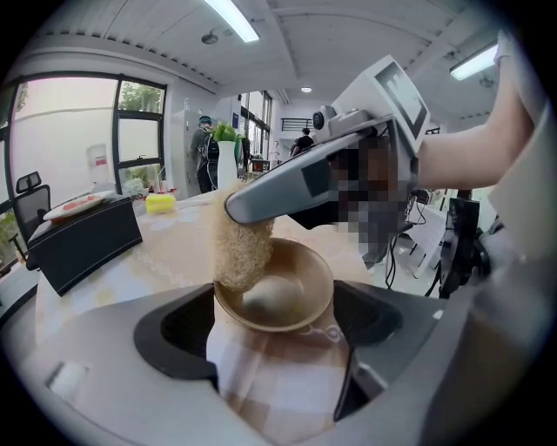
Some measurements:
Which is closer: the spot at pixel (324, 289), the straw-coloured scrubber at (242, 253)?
the spot at pixel (324, 289)
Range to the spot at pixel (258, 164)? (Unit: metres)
~4.088m
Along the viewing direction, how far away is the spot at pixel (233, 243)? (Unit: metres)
~0.117m
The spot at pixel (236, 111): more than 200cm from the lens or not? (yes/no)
yes
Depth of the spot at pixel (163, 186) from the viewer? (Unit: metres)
~1.938m
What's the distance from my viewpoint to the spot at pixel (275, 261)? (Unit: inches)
~6.6in
